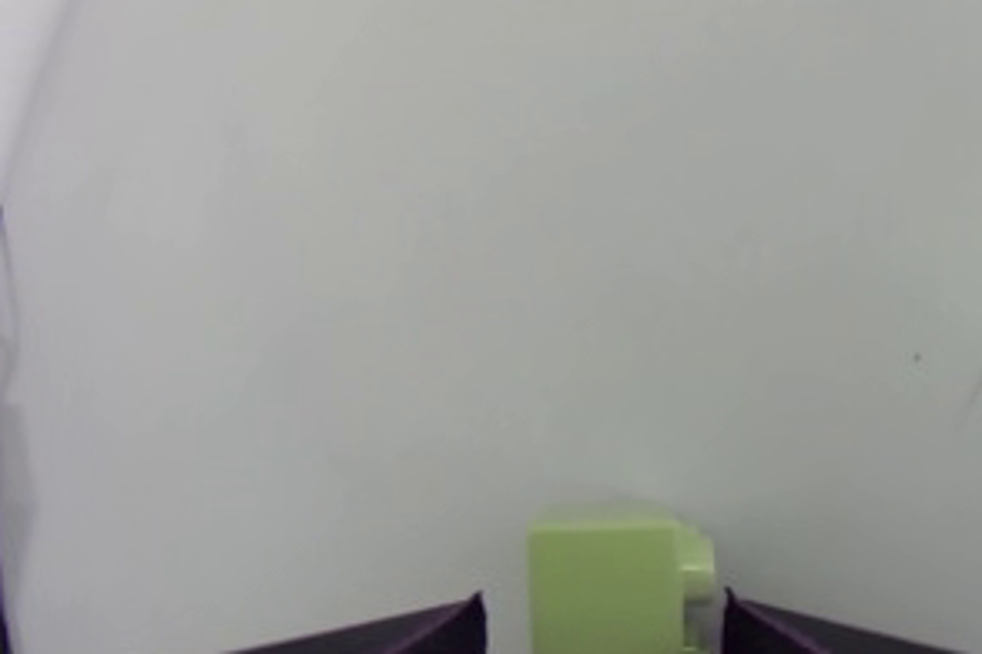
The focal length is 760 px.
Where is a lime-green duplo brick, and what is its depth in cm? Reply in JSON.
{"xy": [621, 568], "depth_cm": 9.0}
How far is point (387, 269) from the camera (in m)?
0.161
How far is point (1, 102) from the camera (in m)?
0.390
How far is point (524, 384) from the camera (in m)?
0.139
